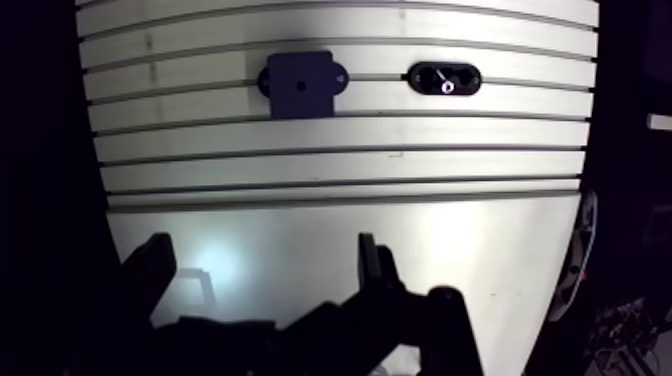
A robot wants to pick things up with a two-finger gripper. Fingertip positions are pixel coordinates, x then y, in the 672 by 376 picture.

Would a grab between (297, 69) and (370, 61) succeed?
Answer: No

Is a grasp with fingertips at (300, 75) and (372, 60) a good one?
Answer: No

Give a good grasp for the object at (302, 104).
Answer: [[266, 85], [339, 80]]

